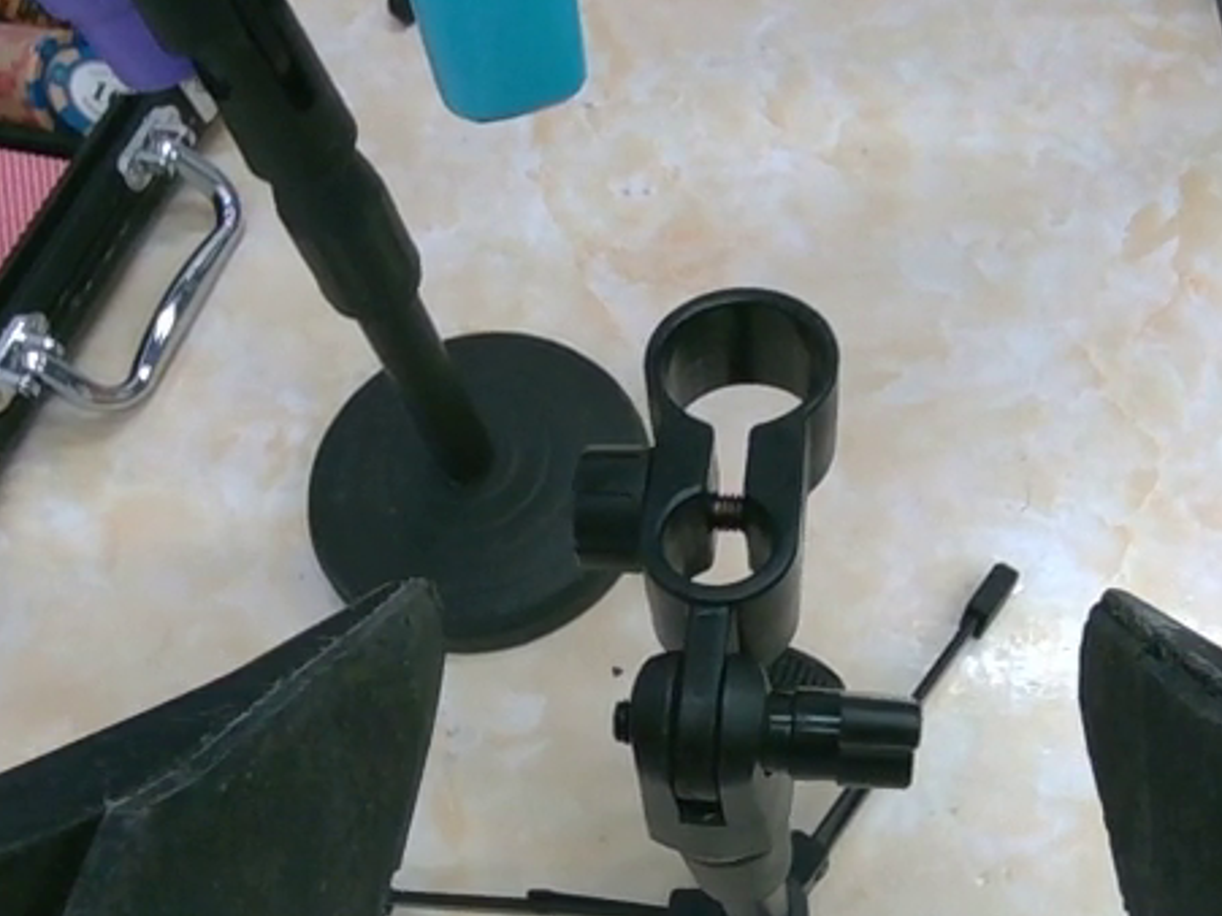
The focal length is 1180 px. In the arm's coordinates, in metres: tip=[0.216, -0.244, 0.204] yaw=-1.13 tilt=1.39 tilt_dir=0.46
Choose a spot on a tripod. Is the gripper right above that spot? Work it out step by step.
Tripod: pixel (741, 724)
Going straight down, the gripper lands at: (747, 621)
Gap right in the picture ≈ -0.001 m
Gap up in the picture ≈ -0.015 m
Picture right, in the arm's axes = (cos(yaw), sin(yaw)) = (cos(-1.13), sin(-1.13)) = (0.427, -0.904)
Picture up, in the arm's axes = (-sin(yaw), cos(yaw)) = (0.904, 0.427)
Move = gap right * picture right + gap up * picture up = -0.001 * (0.427, -0.904) + (-0.015) * (0.904, 0.427) = (-0.014, -0.006) m
Target = tip + move = (0.216, -0.244) + (-0.014, -0.006) = (0.202, -0.250) m
Length of the move = sqrt((-0.014)^2 + (-0.006)^2) = 0.015 m
Lined up (within 0.02 m)? 0.015 < 0.02, so yes
